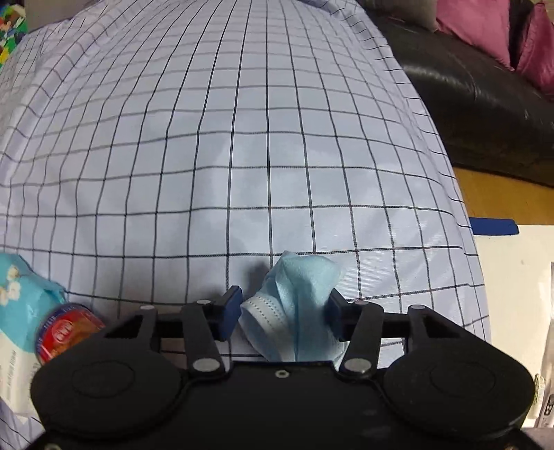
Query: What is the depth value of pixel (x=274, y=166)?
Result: 22.2 cm
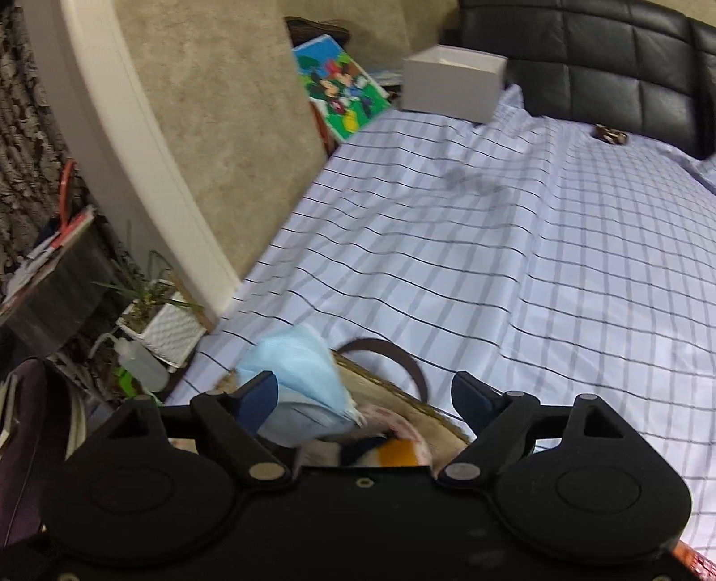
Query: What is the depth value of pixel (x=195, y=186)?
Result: 42.9 cm
